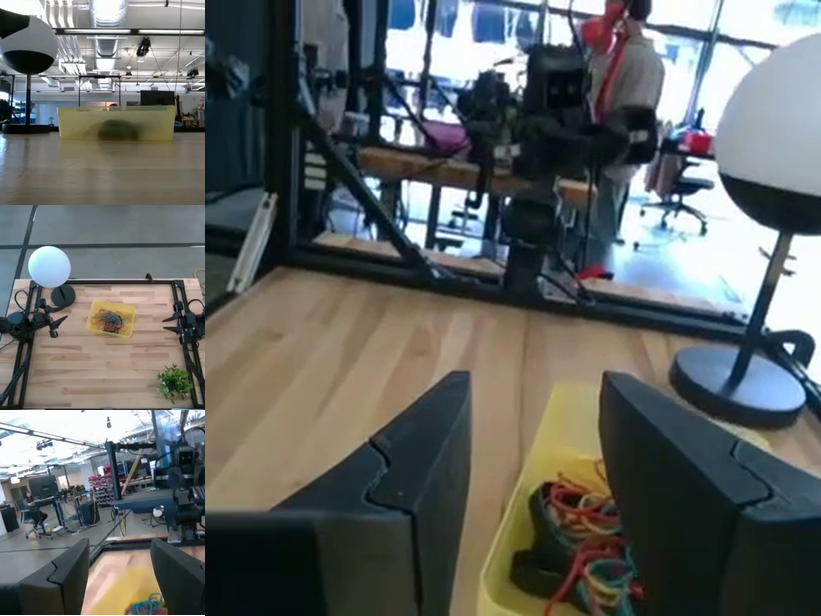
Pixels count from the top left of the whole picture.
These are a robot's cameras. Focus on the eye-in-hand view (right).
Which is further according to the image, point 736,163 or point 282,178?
point 282,178

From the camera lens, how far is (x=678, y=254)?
4.10m

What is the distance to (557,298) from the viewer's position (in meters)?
0.82

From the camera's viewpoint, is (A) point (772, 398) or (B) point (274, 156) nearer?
(A) point (772, 398)

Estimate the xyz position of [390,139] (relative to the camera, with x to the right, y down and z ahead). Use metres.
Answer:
(-0.413, -0.568, 1.865)

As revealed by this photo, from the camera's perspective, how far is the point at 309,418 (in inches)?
19.76

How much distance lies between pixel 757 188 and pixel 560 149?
0.20 m

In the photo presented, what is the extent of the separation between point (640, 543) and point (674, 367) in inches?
24.65

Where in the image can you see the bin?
[500,557]

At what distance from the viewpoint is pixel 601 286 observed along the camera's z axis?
0.92 metres

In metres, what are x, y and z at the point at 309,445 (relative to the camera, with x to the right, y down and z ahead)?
(-0.172, 0.117, 0.468)

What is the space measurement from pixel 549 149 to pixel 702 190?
4.42 m

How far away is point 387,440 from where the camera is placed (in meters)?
0.07

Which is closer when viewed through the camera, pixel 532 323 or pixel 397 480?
pixel 397 480

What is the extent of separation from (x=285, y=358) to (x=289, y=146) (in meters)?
0.32

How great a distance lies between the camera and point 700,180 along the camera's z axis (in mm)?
4560

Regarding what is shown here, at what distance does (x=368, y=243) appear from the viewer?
0.92 metres

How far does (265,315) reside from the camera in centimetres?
66.5
